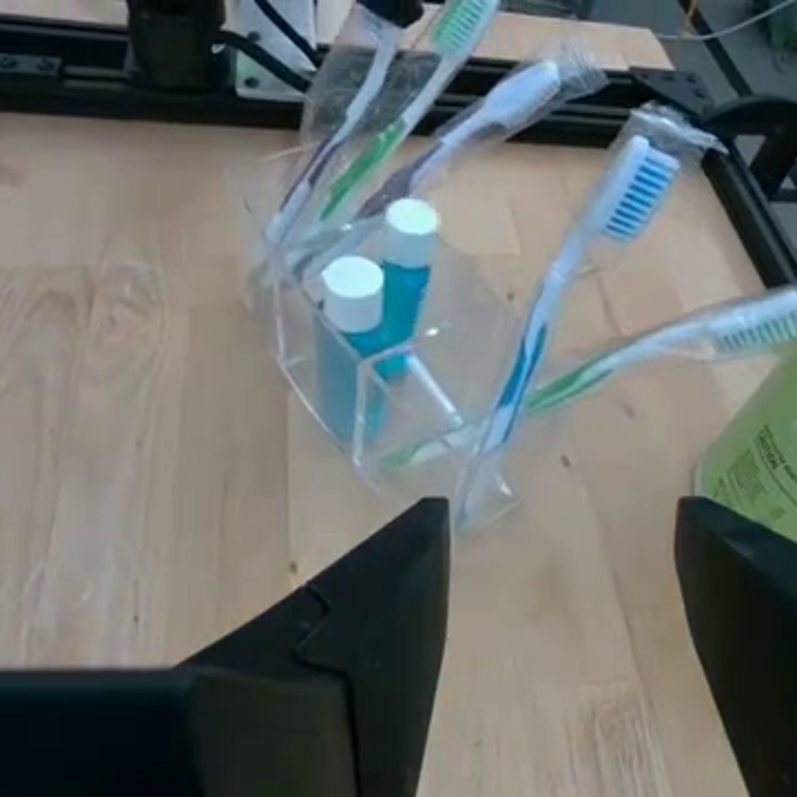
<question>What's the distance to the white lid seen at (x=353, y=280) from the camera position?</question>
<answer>27.2 cm.</answer>
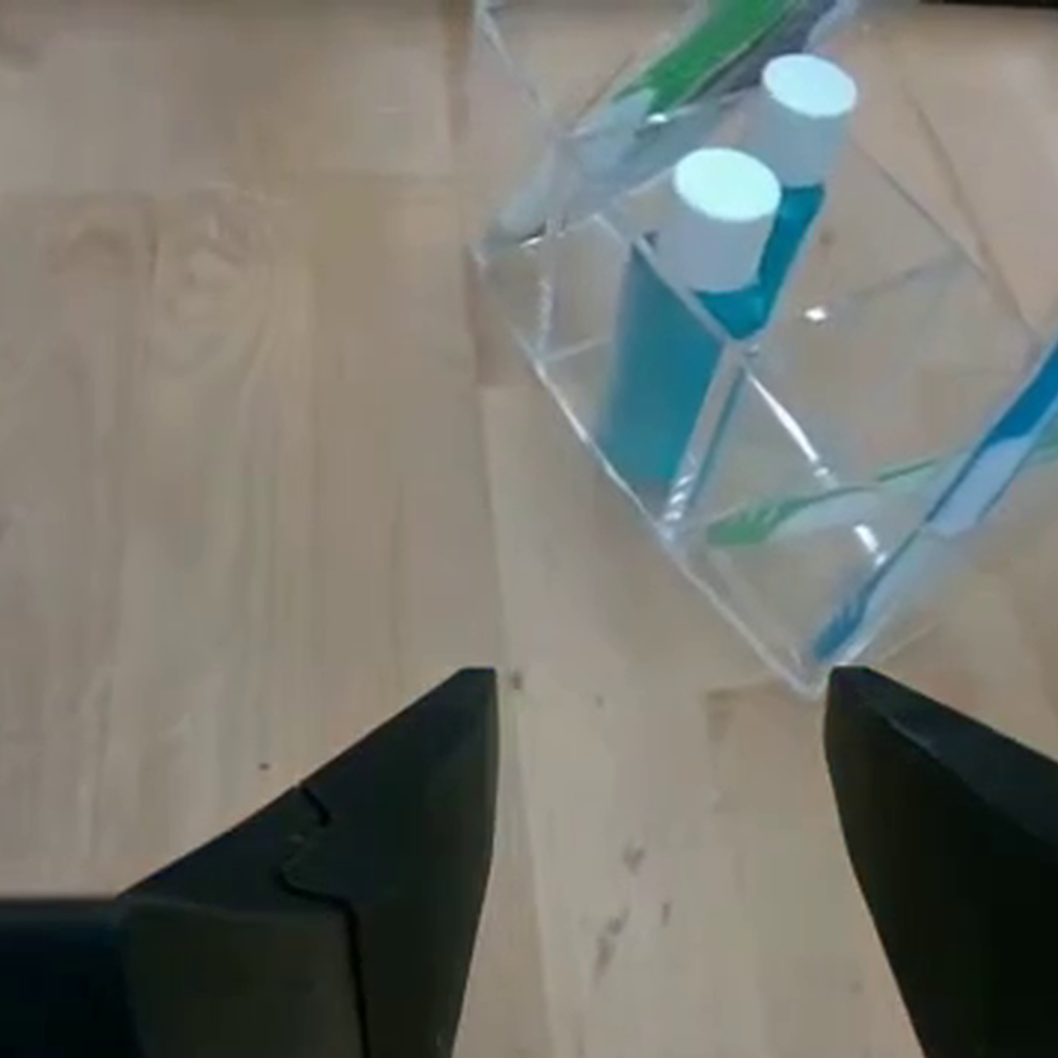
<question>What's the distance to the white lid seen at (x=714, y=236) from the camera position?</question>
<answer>19.4 cm.</answer>
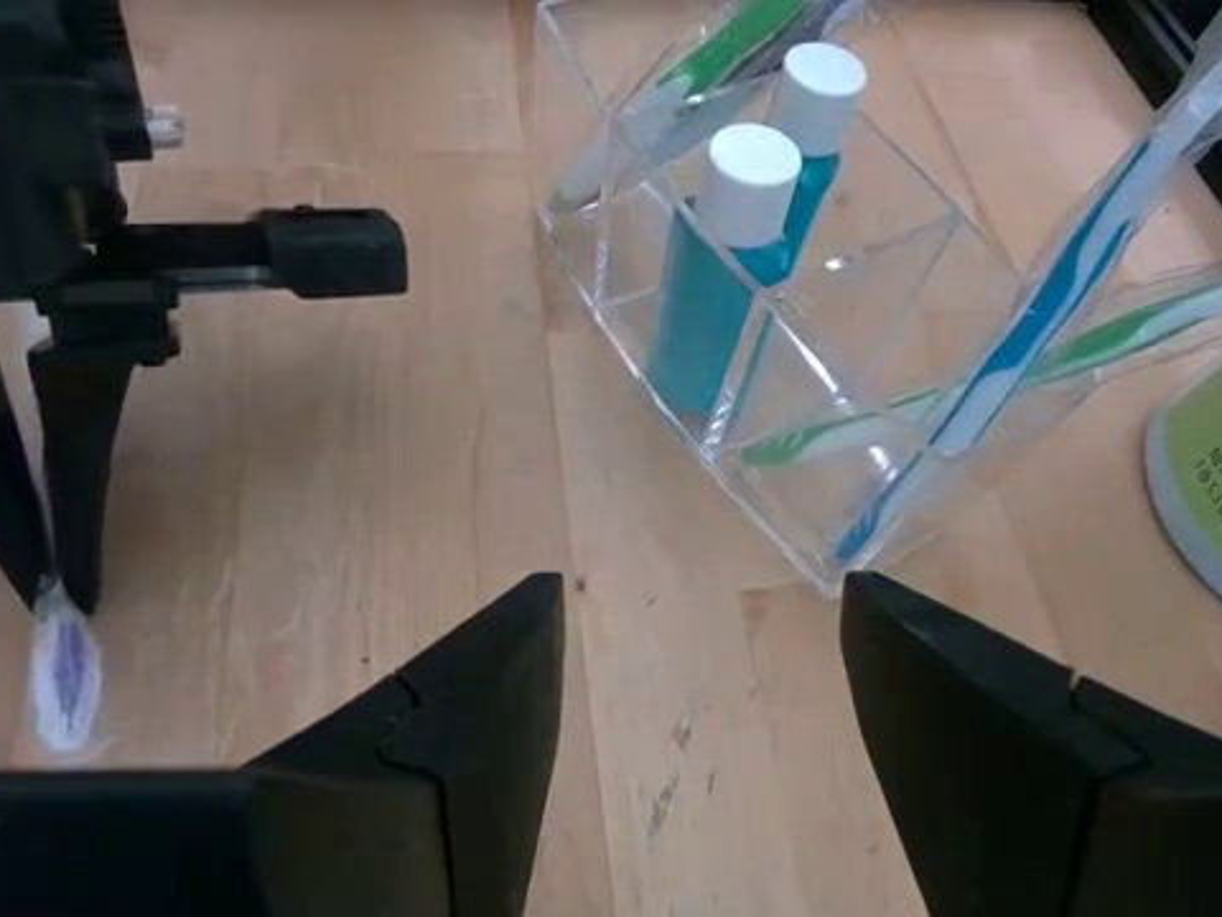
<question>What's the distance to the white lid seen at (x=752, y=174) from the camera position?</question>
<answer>19.1 cm.</answer>
